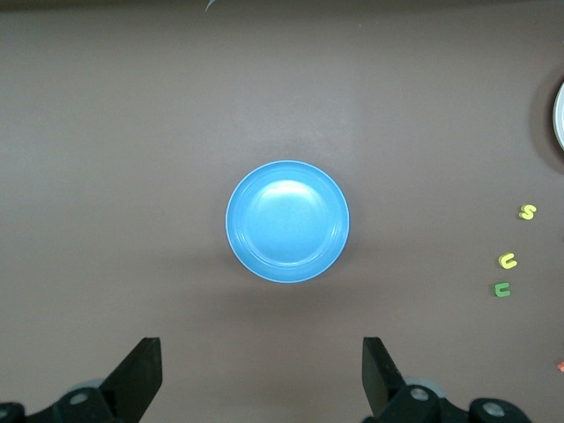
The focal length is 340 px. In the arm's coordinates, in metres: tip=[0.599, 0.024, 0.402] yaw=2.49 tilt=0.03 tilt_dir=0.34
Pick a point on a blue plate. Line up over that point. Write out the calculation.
Blue plate: at (288, 221)
Spot straight below the gripper: (283, 224)
Error right in the picture ≈ 0.010 m
Error up in the picture ≈ 0.005 m
Picture right, in the arm's axes = (cos(yaw), sin(yaw)) = (cos(2.49), sin(2.49)) = (-0.795, 0.606)
Picture up, in the arm's axes = (-sin(yaw), cos(yaw)) = (-0.606, -0.795)
Move = error right * picture right + error up * picture up = 0.010 * (-0.795, 0.606) + 0.005 * (-0.606, -0.795) = (-0.011, 0.002) m
New position = tip + move = (0.599, 0.024) + (-0.011, 0.002) = (0.588, 0.026) m
Length of the move = sqrt((-0.011)^2 + 0.002^2) = 0.011 m
Lined up before the move (within 0.02 m)? 0.011 < 0.02, so yes
